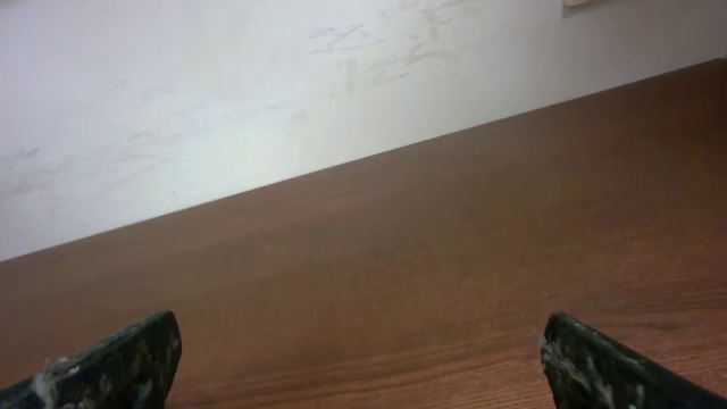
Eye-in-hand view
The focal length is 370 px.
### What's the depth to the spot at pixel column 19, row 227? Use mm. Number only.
676

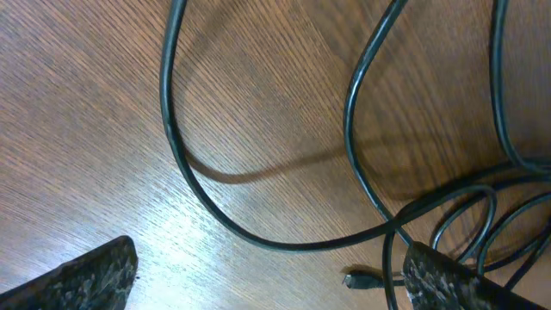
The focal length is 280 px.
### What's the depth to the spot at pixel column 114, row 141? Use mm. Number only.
149

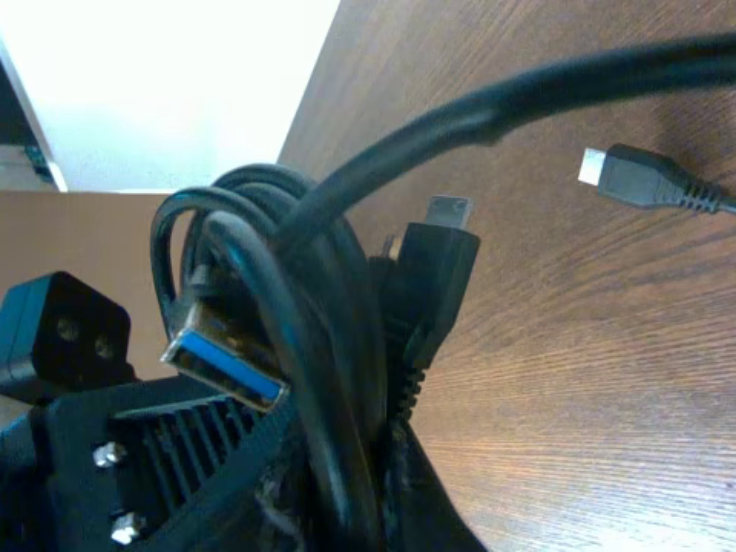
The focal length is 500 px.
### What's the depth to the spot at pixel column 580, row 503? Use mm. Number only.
254

